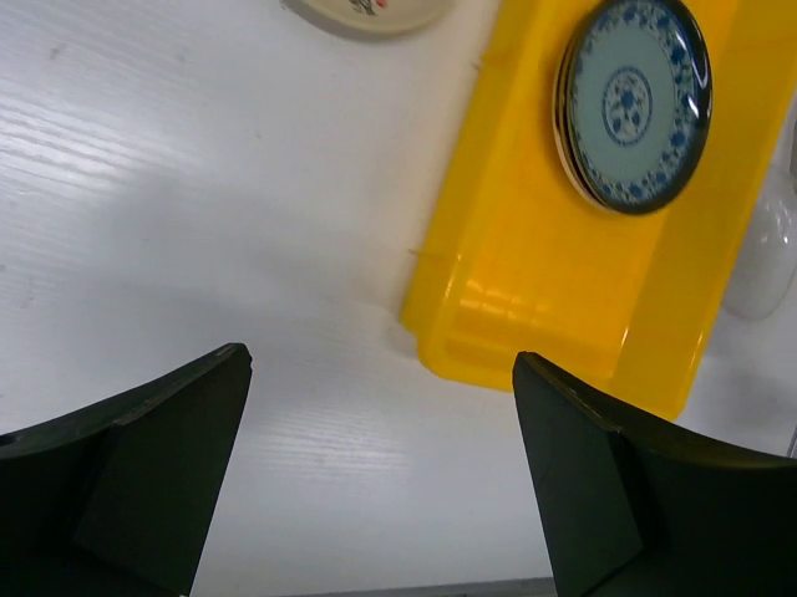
**Question:** Side offset from my fingertips to the yellow plastic bin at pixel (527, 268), in cm?
**Answer:** right by 9.8 cm

**Question:** Say whether the arm needs to shift left or right to align with the plate at pixel (638, 93).
**Answer:** right

**Question:** If the end effector travels 8 cm straight along where it's pointed, does it stop short of the yellow plastic bin?
**Answer:** yes

